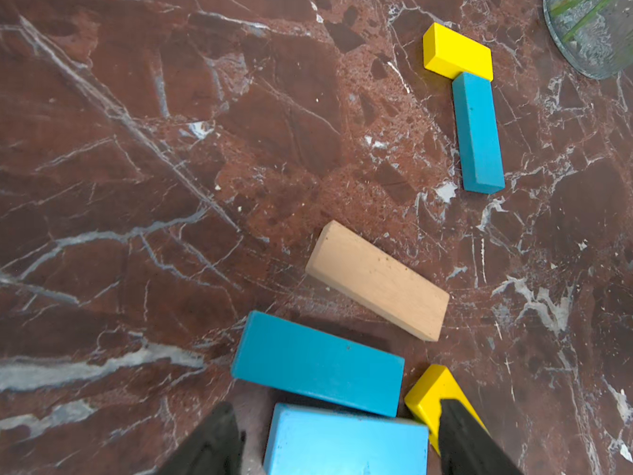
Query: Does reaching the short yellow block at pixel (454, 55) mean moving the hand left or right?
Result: Right
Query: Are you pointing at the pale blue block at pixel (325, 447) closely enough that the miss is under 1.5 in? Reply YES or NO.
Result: NO
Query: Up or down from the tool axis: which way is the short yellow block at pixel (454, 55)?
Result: Up
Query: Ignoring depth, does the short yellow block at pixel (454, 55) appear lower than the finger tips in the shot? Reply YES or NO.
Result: NO
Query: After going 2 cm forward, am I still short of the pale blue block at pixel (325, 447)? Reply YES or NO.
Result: YES
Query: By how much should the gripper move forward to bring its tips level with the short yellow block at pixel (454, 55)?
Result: Approx. 0.224 m
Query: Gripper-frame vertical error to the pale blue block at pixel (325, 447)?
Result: Down 0.067 m
